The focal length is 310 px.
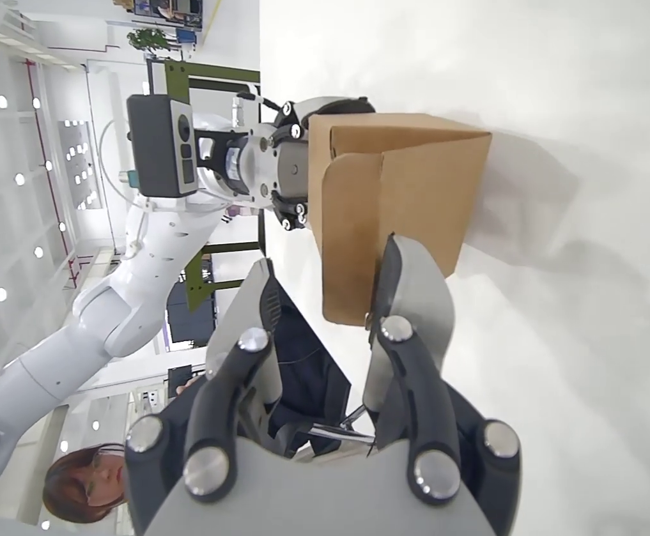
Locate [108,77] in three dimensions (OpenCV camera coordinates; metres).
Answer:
(-4.175, -3.647, 5.496)

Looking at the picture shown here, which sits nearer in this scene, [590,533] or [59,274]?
[590,533]

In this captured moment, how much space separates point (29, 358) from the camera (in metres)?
0.41

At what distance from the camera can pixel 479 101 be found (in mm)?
179

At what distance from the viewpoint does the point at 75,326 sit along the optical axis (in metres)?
0.45

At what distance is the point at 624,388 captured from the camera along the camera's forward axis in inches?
5.09

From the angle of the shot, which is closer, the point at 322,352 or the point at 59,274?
the point at 322,352

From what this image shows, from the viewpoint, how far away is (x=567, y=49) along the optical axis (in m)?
0.13

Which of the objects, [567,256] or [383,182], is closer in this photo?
[383,182]

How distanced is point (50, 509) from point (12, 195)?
6612mm

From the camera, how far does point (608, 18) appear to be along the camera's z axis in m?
0.11

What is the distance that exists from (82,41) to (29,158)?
2.41m

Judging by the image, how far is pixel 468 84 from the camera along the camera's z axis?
7.27 inches

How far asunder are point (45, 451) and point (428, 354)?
6.88 metres

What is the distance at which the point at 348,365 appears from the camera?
1.322 feet

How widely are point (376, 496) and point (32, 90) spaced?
27.417 ft

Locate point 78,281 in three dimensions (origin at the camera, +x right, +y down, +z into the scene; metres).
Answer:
(-5.069, 0.273, 6.092)

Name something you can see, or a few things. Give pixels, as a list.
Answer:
- carton (420,180)
